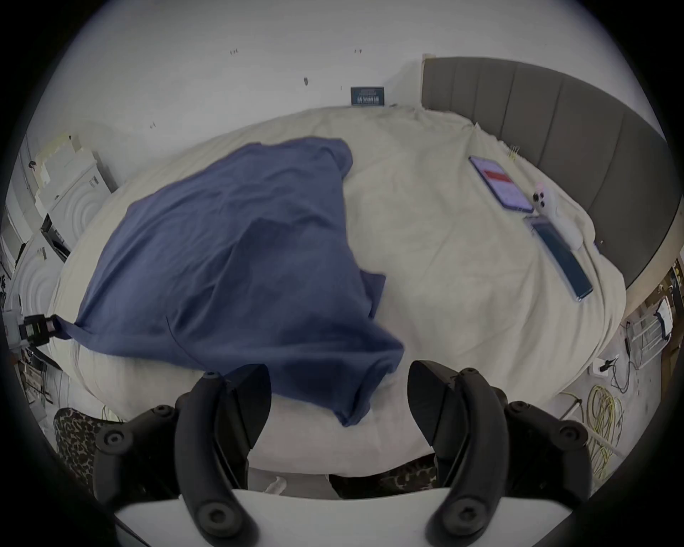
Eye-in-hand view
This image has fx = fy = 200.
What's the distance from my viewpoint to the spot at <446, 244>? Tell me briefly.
The distance from the camera to the spot at <446, 244> is 20.1 centimeters.
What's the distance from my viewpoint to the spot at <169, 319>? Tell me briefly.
The distance from the camera to the spot at <169, 319> is 16.1 centimeters.
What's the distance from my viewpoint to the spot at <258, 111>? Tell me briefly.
The distance from the camera to the spot at <258, 111> is 78.1 centimeters.
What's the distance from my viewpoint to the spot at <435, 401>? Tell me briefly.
The distance from the camera to the spot at <435, 401> is 8.6 centimeters.
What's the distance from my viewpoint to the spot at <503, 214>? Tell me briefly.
The distance from the camera to the spot at <503, 214> is 22.7 centimeters.
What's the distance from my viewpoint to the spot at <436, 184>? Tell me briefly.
The distance from the camera to the spot at <436, 184> is 26.8 centimeters.
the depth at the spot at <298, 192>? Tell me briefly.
The distance between the lens and the spot at <298, 192> is 25.3 centimeters.
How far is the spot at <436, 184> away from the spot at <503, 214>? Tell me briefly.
Going straight from the spot at <436, 184> to the spot at <503, 214> covers 11.4 centimeters.
